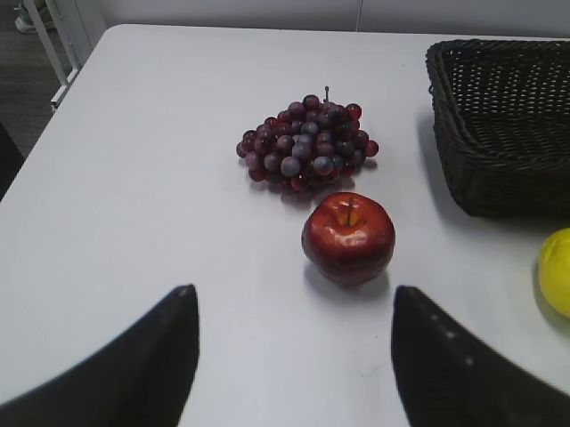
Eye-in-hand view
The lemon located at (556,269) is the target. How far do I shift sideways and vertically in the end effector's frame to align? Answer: The alignment correction needed for the lemon located at (556,269) in the gripper's frame is 20.1 cm right and 9.4 cm down.
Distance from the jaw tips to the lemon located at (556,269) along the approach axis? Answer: Estimated 19.5 cm.
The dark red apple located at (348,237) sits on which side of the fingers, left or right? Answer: Right, no doubt.
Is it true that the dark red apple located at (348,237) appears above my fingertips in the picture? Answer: Yes.
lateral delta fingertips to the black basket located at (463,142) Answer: Estimate: 13.9 cm right.
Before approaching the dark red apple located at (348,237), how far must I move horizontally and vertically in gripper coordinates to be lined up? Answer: It's 4.2 cm right and 6.3 cm down in the gripper's frame.
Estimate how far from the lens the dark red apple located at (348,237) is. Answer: Estimated at 31.5 cm.
